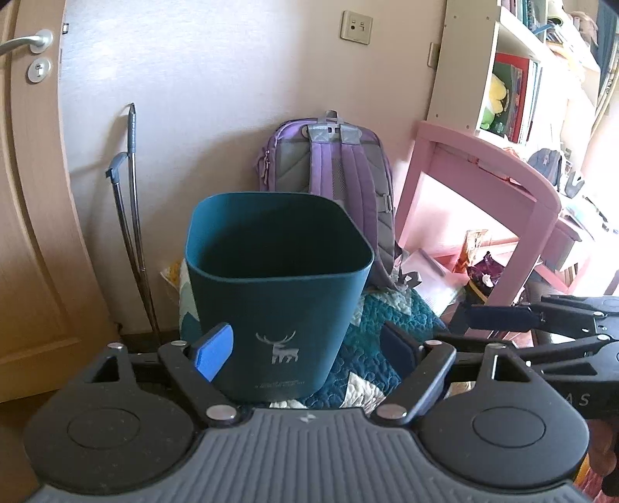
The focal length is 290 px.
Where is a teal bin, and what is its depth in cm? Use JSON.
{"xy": [280, 266], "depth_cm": 53.2}
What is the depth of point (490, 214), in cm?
59.9
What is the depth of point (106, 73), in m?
0.43
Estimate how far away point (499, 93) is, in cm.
58.1
